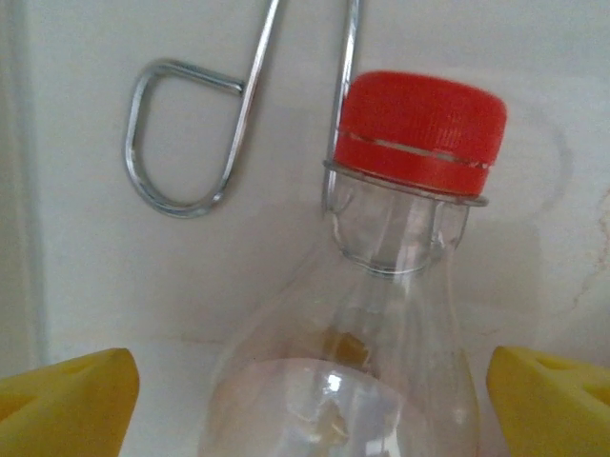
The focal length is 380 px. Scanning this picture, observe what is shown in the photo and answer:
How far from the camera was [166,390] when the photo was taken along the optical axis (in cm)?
14.0

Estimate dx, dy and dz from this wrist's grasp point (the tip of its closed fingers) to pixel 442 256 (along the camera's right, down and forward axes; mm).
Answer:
(37, -27, 12)

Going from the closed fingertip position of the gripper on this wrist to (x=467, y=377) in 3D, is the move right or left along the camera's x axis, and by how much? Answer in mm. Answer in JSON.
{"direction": "right", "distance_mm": 47}

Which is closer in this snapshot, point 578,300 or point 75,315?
point 578,300

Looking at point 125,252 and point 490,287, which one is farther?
point 125,252

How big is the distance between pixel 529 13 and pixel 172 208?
0.111 m

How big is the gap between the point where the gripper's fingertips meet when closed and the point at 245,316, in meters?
0.039

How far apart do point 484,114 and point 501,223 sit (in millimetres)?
36

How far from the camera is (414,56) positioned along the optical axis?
96 mm

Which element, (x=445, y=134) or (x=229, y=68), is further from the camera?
(x=229, y=68)

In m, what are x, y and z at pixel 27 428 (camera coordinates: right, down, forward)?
(-0.045, 0.033, 0.060)

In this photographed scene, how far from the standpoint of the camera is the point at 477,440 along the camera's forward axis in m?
0.114

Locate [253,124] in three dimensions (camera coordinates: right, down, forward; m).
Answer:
(-0.015, -0.030, 0.110)

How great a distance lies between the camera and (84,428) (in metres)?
0.074

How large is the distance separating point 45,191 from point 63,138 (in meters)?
0.022

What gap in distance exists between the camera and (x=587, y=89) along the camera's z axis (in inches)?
3.53

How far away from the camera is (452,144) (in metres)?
0.077

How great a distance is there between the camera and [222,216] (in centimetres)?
11.9

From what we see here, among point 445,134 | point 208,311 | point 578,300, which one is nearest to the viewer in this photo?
point 445,134

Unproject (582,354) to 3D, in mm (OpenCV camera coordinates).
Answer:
(77, 35, 104)

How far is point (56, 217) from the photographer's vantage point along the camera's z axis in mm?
134

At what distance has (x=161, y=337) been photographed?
5.32 inches

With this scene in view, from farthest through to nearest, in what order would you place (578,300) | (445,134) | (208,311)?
(208,311), (578,300), (445,134)

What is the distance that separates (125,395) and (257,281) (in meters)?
0.048

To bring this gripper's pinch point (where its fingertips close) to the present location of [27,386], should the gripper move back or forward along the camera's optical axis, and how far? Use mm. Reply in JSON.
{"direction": "back", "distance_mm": 21}
